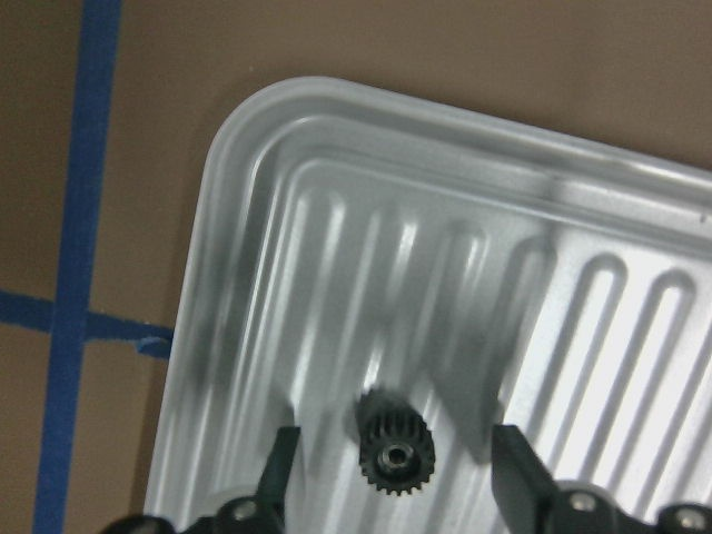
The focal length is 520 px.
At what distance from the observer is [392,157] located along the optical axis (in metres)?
0.139

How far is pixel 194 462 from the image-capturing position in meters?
0.157

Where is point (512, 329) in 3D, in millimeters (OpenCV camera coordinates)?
(44, 18, 148)

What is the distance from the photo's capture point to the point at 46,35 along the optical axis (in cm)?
13.6

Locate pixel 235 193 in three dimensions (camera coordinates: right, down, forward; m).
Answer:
(-0.033, -0.020, 0.139)

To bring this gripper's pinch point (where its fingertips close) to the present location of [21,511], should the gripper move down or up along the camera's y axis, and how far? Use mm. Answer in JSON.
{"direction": "down", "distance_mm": 21}

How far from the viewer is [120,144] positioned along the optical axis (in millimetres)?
141

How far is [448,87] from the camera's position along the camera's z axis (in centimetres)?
13.7

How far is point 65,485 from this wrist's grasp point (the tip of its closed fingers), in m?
0.105

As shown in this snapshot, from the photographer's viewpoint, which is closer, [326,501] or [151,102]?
[151,102]

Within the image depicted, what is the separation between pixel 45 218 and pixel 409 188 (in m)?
0.103

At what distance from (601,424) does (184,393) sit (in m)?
0.123

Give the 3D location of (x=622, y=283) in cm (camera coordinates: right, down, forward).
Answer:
(7.4, 0.5, 14.5)

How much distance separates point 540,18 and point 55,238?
145mm

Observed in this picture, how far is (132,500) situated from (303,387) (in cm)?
6.8

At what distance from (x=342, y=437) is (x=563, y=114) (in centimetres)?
11.1

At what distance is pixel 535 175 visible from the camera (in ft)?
0.457

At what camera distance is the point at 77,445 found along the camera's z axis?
16.0 centimetres

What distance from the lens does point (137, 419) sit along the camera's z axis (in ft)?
0.517

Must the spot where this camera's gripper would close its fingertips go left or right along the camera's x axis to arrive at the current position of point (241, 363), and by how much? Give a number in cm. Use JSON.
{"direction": "left", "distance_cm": 4.6}

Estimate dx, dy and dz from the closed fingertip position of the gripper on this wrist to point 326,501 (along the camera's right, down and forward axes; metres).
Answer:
(-0.022, 0.015, 0.000)

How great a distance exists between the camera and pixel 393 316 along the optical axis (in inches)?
5.82

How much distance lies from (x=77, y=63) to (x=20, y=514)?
14.1 centimetres
